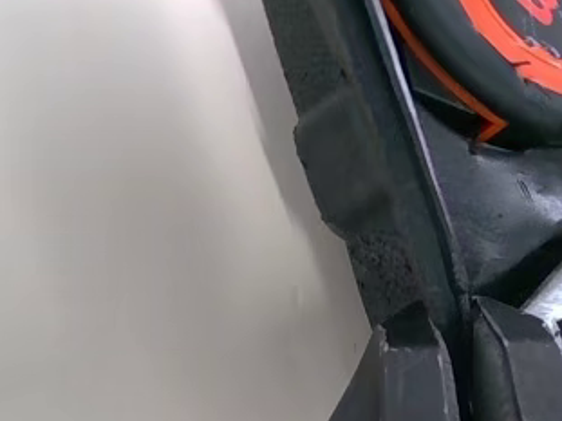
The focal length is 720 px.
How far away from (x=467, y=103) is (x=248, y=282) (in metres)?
0.044

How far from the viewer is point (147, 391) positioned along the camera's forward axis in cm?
10.6

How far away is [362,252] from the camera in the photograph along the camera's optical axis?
105 millimetres

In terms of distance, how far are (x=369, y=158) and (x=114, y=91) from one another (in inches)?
1.75

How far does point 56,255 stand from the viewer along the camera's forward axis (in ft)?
0.355

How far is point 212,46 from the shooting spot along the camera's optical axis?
12.7cm

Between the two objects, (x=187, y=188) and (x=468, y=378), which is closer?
(x=468, y=378)

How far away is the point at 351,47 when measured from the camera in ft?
0.311

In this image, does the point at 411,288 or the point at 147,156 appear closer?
the point at 411,288

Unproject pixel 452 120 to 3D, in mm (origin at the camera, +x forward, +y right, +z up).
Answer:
(101, 24, 13)

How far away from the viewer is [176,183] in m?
0.117

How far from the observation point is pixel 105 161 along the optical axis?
11.5cm

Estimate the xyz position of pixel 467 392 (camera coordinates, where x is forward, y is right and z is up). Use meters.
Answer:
(0.085, 0.023, -0.023)

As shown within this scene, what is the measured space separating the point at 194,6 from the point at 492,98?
0.056 m

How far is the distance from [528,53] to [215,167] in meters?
0.052

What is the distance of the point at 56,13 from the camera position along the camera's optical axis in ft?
0.391

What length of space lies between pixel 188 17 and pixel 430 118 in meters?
0.049

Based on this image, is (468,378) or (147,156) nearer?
(468,378)

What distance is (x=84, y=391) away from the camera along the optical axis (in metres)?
0.104

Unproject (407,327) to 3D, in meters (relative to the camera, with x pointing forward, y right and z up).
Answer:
(0.085, 0.015, -0.014)

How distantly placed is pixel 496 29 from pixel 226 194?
49mm
